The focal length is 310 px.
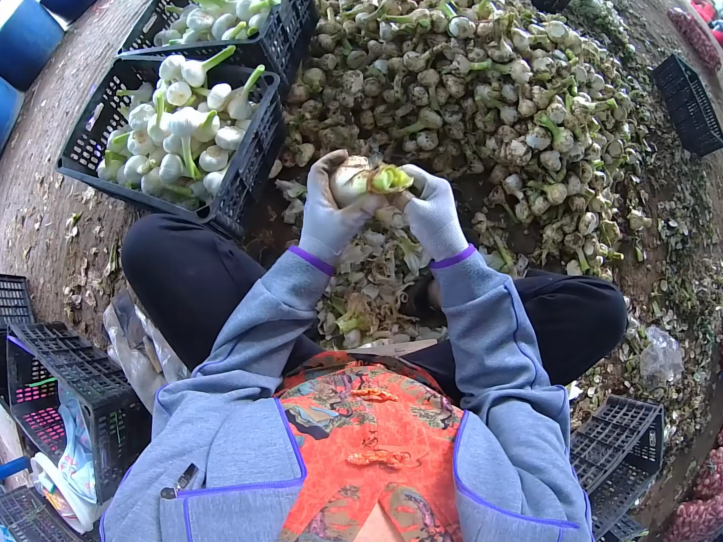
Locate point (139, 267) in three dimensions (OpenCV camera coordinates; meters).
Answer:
(-0.291, -0.004, 0.329)

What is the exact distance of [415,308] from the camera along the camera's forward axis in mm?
718

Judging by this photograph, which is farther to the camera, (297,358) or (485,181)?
(485,181)

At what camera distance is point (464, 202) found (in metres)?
0.81

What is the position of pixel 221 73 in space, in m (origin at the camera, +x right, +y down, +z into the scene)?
(-0.281, -0.408, 0.490)

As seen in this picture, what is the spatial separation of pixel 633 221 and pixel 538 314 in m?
0.80

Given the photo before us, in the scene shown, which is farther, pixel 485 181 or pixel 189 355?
pixel 485 181

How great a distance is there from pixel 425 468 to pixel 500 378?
7.23 inches

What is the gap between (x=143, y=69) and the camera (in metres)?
0.50

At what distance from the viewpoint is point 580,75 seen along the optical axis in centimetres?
55.8

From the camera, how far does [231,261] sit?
1.281ft

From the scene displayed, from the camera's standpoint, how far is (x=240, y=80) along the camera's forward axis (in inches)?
19.27

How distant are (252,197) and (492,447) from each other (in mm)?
656

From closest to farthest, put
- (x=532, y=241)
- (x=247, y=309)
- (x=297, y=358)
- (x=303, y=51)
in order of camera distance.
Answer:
1. (x=247, y=309)
2. (x=297, y=358)
3. (x=303, y=51)
4. (x=532, y=241)

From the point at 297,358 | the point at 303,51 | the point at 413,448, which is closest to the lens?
the point at 413,448

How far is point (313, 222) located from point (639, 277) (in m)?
1.14

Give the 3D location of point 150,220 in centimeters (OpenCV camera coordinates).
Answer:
(-26.6, -6.5, 32.1)

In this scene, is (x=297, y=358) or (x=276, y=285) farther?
(x=297, y=358)

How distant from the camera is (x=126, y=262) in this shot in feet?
1.07

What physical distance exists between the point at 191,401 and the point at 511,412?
340 mm

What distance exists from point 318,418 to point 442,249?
0.23m

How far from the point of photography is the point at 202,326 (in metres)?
0.36

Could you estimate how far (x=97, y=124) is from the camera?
50.4 cm
